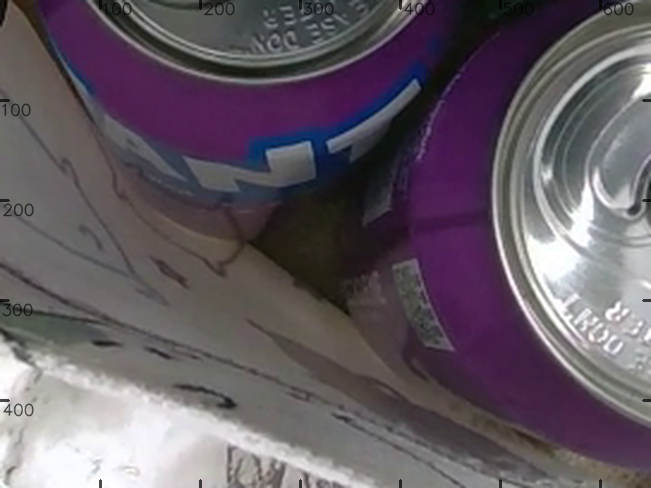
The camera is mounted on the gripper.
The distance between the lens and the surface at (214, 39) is 4.6 inches.
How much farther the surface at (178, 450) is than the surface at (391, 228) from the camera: 3.2 inches.
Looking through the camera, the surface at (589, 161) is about 4.7 inches away.
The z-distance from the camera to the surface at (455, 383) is 5.7 inches.
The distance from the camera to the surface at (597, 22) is 4.8 inches.
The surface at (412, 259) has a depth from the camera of 5.2 inches.
